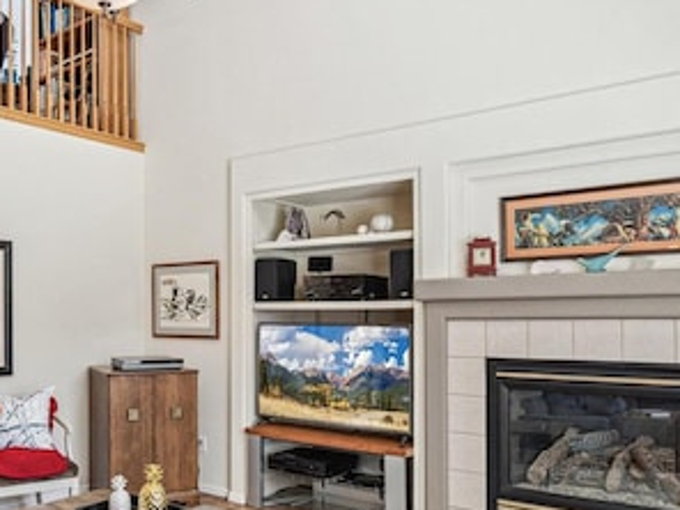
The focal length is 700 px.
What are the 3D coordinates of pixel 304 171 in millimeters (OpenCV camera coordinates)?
(-249, -517, 4461)

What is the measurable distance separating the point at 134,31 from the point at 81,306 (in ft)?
7.13

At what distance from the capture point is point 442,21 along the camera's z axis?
163 inches

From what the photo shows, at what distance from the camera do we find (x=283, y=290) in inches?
186

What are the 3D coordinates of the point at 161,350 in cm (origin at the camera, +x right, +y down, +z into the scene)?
(-133, 71, 500)

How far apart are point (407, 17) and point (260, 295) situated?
6.16ft

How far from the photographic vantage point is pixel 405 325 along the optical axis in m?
4.35

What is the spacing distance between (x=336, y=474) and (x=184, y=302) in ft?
5.23

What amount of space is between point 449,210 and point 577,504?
161 cm

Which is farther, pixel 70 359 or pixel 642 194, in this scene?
pixel 70 359

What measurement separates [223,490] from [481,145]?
108 inches

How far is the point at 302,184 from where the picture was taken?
14.6ft

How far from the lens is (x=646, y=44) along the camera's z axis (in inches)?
144

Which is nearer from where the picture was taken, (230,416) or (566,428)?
(566,428)

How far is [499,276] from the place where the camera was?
12.4ft

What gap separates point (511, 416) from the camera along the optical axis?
3765 mm

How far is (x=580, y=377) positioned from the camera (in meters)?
3.57

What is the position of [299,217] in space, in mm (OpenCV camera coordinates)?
(-292, -244, 4708)

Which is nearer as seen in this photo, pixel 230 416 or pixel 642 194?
pixel 642 194

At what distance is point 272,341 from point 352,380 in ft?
2.10

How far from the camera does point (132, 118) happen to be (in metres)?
5.23
